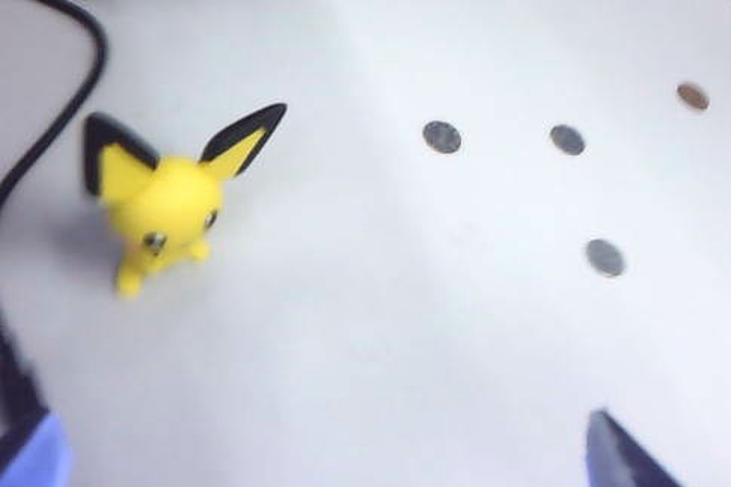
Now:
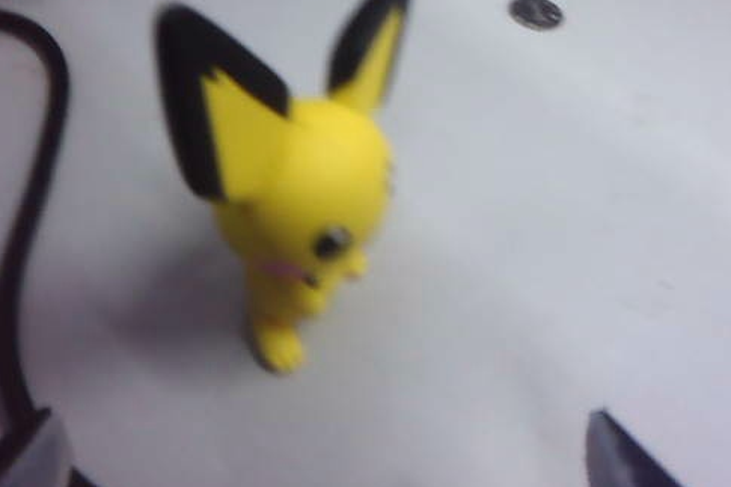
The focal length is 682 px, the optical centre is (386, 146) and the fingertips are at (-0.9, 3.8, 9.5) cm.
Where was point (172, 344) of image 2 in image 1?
[74, 258]
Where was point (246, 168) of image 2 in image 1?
[117, 192]
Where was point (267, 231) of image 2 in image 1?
[120, 225]
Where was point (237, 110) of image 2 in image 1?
[121, 164]
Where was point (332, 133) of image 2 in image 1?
[177, 186]
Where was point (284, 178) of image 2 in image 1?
[136, 202]
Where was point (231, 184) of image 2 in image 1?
[104, 197]
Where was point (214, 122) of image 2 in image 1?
[104, 167]
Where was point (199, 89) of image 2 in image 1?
[101, 151]
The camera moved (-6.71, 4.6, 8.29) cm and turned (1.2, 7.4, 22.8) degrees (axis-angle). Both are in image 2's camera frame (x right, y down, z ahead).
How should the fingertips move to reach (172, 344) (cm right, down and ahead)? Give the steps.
Same point in image 1: (74, 258)
Lens distortion: small
Without the rotation = (74, 258) rotated by (-1.2, -7.4, -22.8) degrees = (38, 419)
Parallax in x = 38 - 172 = -134 px
Pixels from centre = 38 - 386 = -348 px
Depth = (focal length * move right - pixels from centre * move ahead) / parallax = (682 * (-6.71) - (-348) * 8.29) / (-134) = (-4576.22 - (-2884.92)) / (-134) = -1691.3 / (-134) = 12.6 cm
Right of the camera = (x - centre x) * depth / focal length = (172 - 386) * 12.6 / 682 = -4.0 cm
Down from the camera = (y - centre y) * depth / focal length = (344 - 146) * 12.6 / 682 = 3.7 cm
Offset = (right, down, depth) - fingertips = (-4.0, 3.7, 12.6) - (-0.9, 3.8, 9.5) = (-3.1, -0.1, 3.1) cm
Would closing now pinch that exact spot? no
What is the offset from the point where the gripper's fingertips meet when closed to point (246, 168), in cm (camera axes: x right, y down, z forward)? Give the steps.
Same point in image 1: (117, 192)
Lens distortion: small
Without the rotation = (117, 192) rotated by (-1.2, -7.4, -22.8) degrees = (56, 334)
Parallax in x = 56 - 246 = -190 px
Pixels from centre = 56 - 386 = -330 px
Depth = (focal length * move right - pixels from centre * move ahead) / parallax = (682 * (-6.71) - (-330) * 8.29) / (-190) = (-4576.22 - (-2735.7)) / (-190) = -1840.52 / (-190) = 9.7 cm
Right of the camera = (x - centre x) * depth / focal length = (246 - 386) * 9.7 / 682 = -2.0 cm
Down from the camera = (y - centre y) * depth / focal length = (168 - 146) * 9.7 / 682 = 0.3 cm
Offset = (right, down, depth) - fingertips = (-2.0, 0.3, 9.7) - (-0.9, 3.8, 9.5) = (-1.1, -3.5, 0.2) cm
Would closing now pinch that exact spot? no
